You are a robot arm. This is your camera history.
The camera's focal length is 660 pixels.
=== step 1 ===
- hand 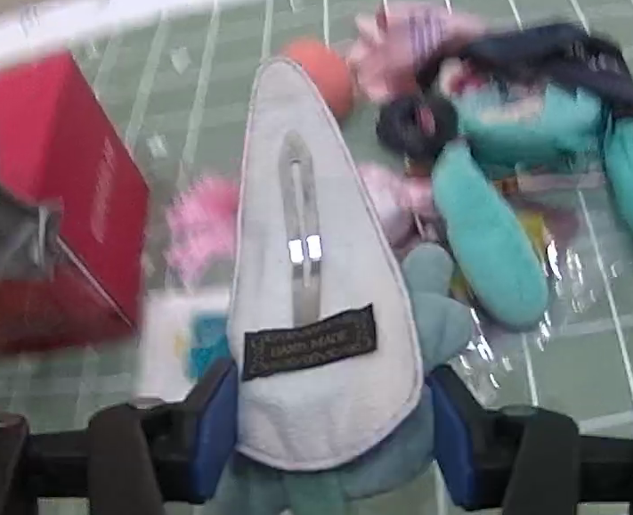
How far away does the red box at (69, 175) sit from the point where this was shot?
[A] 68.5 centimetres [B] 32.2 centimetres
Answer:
[B] 32.2 centimetres
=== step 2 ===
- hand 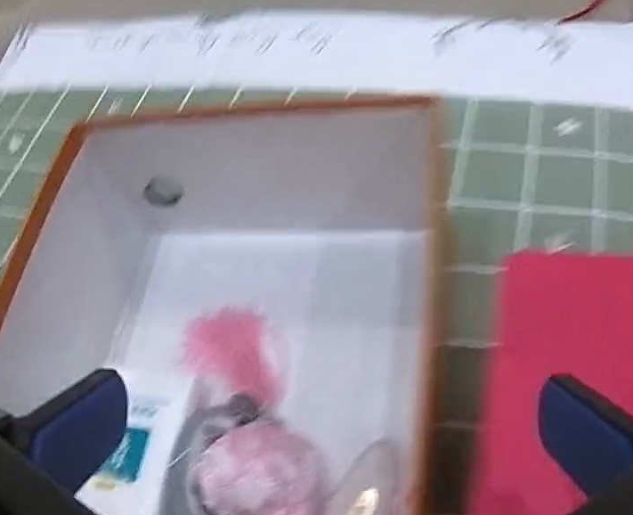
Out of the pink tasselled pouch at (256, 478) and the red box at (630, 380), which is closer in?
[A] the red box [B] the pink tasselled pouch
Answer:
[A] the red box
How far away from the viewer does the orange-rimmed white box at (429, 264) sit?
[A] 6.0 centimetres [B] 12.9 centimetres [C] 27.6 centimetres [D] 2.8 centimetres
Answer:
[C] 27.6 centimetres
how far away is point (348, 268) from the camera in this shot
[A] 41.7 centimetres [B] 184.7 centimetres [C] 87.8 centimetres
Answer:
[A] 41.7 centimetres
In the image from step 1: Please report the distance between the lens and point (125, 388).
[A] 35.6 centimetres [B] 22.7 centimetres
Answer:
[A] 35.6 centimetres
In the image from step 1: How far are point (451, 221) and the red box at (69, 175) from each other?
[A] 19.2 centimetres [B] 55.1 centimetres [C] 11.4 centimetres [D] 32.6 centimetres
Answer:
[A] 19.2 centimetres
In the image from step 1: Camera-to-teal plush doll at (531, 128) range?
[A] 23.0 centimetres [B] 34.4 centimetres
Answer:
[B] 34.4 centimetres
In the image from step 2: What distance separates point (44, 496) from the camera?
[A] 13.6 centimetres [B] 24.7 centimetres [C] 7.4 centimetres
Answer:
[C] 7.4 centimetres
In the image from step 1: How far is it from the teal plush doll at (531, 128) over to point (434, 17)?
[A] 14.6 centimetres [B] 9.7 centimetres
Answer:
[B] 9.7 centimetres
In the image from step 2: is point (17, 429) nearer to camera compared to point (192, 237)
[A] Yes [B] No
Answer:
[A] Yes
